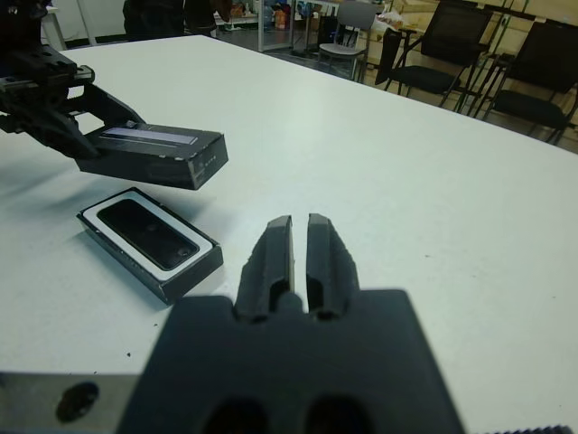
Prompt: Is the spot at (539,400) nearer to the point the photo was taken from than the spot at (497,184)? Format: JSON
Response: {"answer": true}

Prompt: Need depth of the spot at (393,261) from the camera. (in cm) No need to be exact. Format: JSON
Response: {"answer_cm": 23}

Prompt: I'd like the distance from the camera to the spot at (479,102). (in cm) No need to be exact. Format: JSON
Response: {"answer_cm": 213}

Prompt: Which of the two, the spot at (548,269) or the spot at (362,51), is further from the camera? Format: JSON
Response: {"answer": "spot at (362,51)"}

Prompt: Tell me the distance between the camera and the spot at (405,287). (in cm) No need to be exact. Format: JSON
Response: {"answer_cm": 21}

